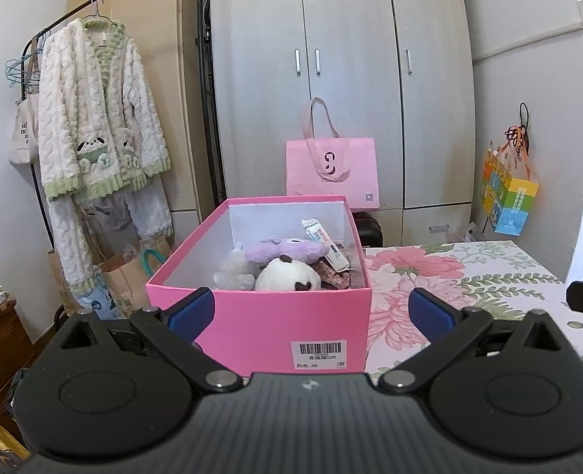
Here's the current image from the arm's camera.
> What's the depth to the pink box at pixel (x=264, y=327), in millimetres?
258 millimetres
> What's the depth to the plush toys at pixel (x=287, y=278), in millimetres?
352 millimetres
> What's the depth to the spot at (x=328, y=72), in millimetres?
988 millimetres
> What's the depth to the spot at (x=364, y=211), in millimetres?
1094 millimetres
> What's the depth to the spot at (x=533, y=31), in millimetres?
539 millimetres
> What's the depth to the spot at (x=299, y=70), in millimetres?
987 millimetres
